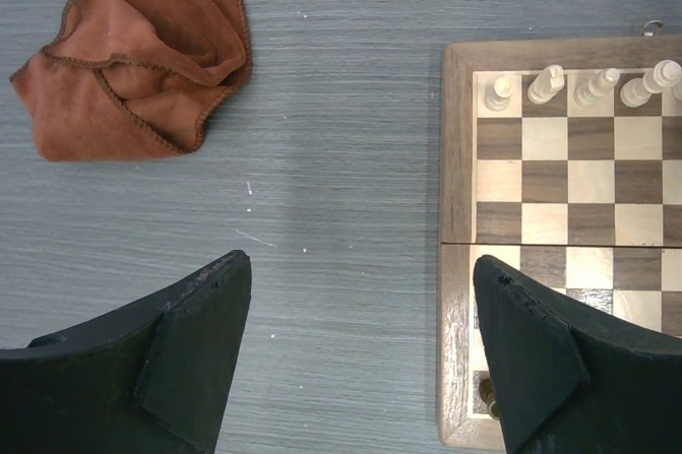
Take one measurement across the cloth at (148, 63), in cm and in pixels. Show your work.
True size ~ 18.9 cm
Edges: (24, 63), (251, 63)
Apparent size = 251 - 24 = 227 px
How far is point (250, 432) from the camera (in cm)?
34.9
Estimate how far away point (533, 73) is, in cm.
30.4
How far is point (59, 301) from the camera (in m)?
0.37
